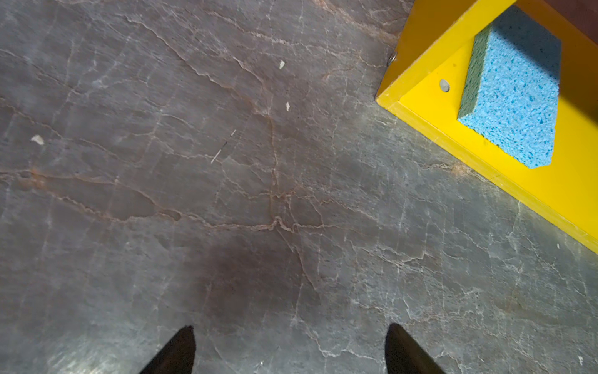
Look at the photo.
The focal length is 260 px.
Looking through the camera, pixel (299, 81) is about 18.3 cm away.
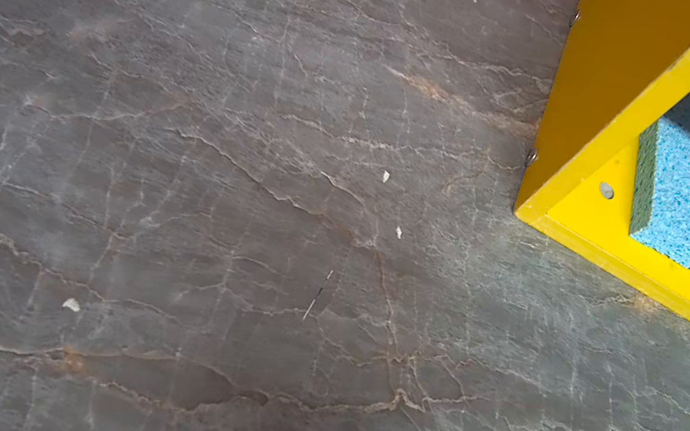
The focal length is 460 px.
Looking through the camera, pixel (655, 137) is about 26.0 cm away.
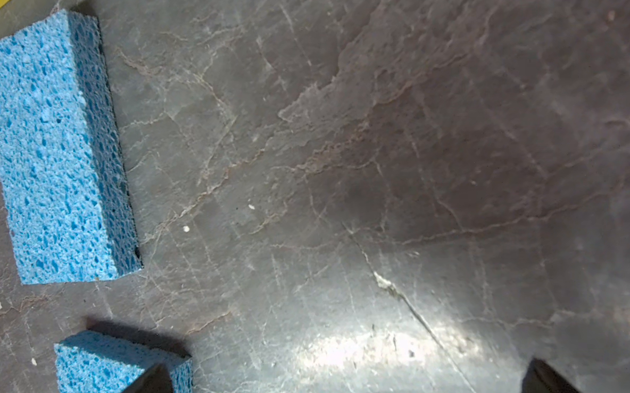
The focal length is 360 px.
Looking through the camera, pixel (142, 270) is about 19.0 cm away.
